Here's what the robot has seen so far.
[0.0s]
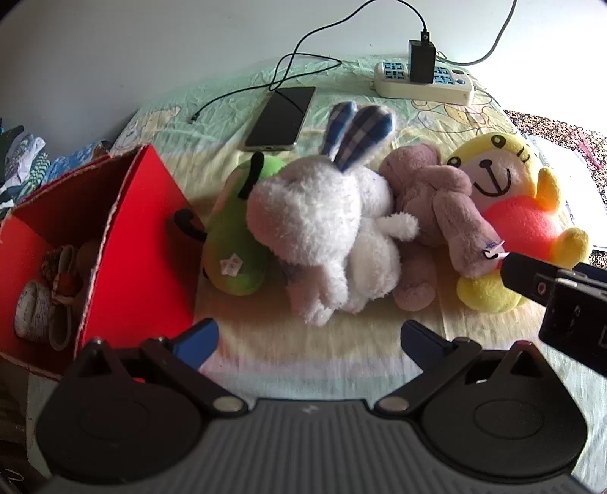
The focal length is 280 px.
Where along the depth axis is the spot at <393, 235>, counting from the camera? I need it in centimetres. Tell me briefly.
It's about 21 centimeters away.
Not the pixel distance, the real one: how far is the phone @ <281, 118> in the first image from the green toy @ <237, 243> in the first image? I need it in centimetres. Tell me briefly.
~25 centimeters
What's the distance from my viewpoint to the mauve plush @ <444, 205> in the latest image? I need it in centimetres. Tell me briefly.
The depth is 19 centimeters.
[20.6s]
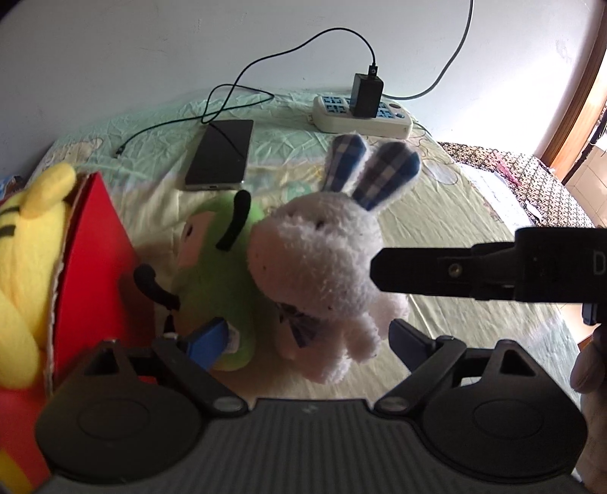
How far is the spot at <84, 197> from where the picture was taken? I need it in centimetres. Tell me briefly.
Somewhere near 11 centimeters.
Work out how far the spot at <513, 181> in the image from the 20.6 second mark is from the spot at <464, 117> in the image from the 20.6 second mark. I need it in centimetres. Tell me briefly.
The distance is about 24 centimeters.
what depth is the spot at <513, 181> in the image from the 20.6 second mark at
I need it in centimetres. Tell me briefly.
That's 68 centimeters.
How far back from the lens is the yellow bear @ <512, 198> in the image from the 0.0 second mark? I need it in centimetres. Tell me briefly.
Looks like 19 centimeters.
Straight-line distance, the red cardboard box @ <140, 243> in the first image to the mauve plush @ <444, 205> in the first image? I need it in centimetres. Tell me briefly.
That's roughly 23 centimeters.
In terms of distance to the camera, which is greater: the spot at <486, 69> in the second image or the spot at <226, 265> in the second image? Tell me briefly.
The spot at <486, 69> in the second image, by depth.
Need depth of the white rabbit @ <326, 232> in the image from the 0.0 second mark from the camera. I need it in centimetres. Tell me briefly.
Close to 16 centimeters.
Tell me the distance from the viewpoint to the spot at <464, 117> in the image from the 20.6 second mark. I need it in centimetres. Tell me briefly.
Roughly 68 centimeters.
